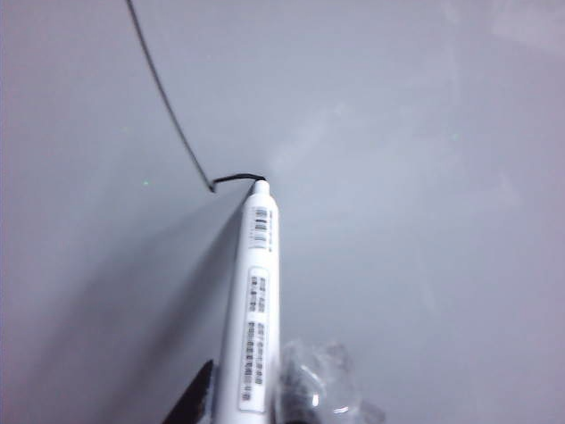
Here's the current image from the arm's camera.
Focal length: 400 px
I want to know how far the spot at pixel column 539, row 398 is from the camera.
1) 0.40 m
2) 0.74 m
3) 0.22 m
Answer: 3
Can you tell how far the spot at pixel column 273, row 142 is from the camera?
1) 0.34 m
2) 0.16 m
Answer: 2
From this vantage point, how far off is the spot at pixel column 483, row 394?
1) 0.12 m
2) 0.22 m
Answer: 2
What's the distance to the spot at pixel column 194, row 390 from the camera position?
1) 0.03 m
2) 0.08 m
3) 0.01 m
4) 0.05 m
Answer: 2
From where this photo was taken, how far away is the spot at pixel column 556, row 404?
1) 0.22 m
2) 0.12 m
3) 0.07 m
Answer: 1
